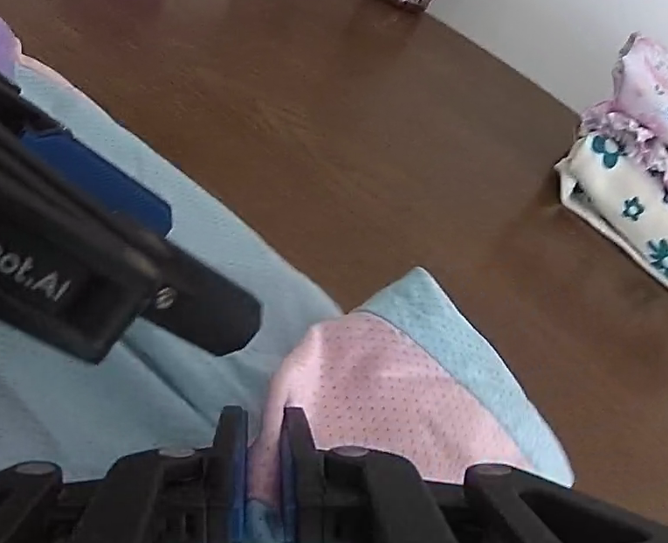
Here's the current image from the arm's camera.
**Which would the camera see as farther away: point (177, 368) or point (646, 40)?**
point (646, 40)

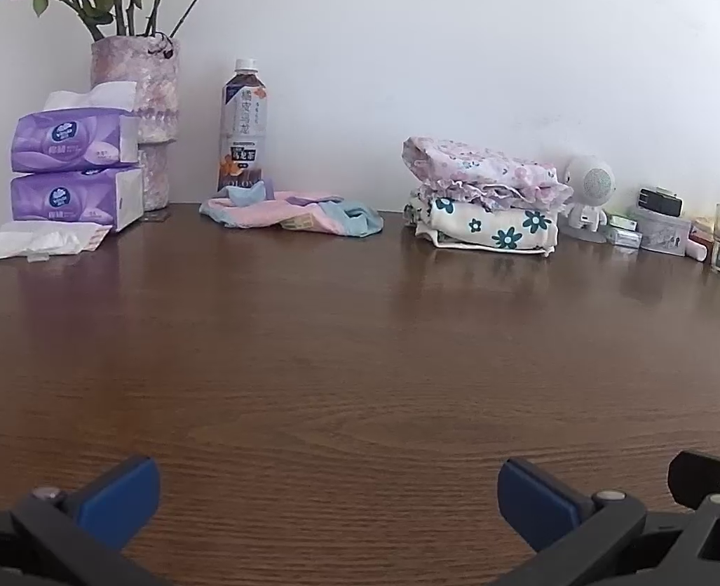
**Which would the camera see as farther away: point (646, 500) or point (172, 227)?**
point (172, 227)

